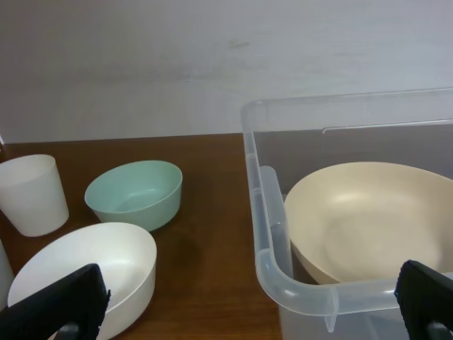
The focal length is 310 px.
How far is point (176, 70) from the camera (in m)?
0.575
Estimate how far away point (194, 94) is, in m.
0.597
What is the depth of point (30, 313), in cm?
6.5
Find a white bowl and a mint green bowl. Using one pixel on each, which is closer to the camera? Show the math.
White bowl: at (112, 245), depth: about 31.5 cm
Mint green bowl: at (133, 195), depth: about 43.1 cm
Depths: 31.5 < 43.1
Closer to the camera: white bowl
